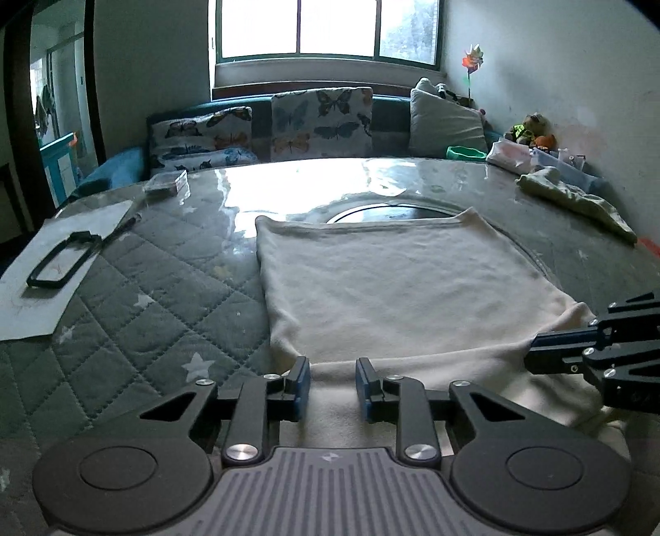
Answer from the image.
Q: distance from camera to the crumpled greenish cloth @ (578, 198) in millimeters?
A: 454 millimeters.
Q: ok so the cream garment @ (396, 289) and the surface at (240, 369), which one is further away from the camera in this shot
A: The cream garment @ (396, 289).
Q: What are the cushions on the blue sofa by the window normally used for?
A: They are normally used to support and comfort people sitting on the sofa.
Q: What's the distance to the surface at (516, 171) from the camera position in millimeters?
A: 596 millimeters.
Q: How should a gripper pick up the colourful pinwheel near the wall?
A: Gently by its stick, avoiding the vanes.
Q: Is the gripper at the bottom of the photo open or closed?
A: The gripper is open, with a gap between its two black fingers.
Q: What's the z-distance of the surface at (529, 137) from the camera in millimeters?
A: 1571 millimeters.
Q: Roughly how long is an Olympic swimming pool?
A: 50 metres.
